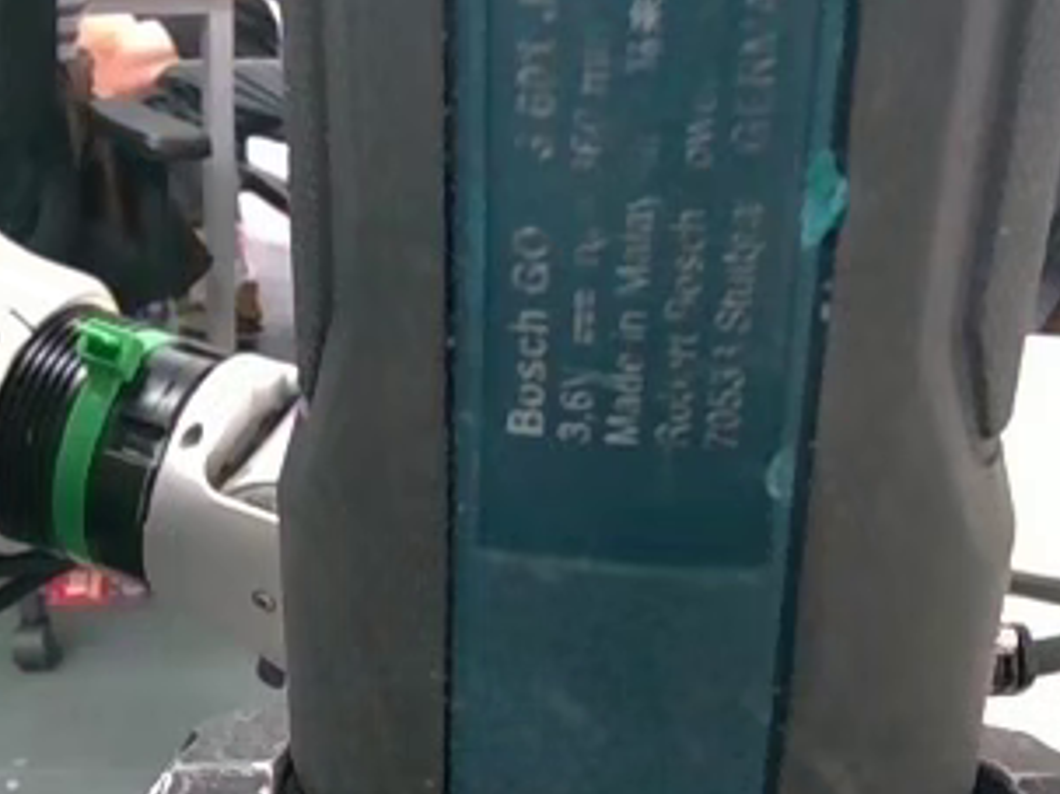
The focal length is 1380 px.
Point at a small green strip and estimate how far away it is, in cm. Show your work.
Pixel: (113, 348)
Edges: (52, 524), (127, 328)
Size in the image = sqrt((127 - 52)**2 + (524 - 328)**2) = 210 px
True size ~ 4.3 cm
Distance = focal length * true size / size in the image = 1380 * 4.3 / 210 = 28.3 cm
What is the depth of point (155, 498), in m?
0.275
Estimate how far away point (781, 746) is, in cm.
6.4
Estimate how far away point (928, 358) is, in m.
0.060
